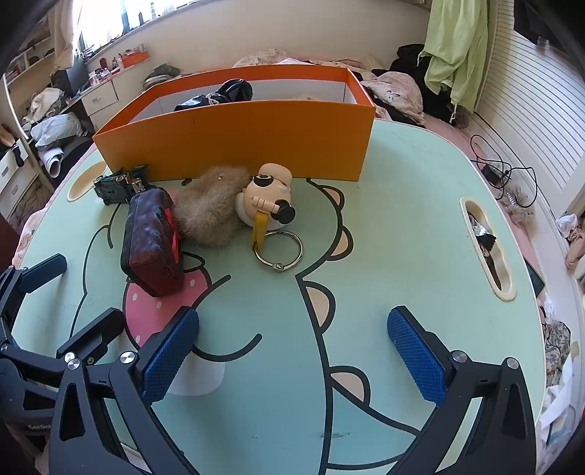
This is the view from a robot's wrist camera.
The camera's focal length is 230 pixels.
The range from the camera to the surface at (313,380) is 9.4 cm.
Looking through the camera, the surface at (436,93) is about 63.2 cm away.
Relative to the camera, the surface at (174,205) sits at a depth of 12.3 cm.
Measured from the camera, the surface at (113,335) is 9.3 cm away.
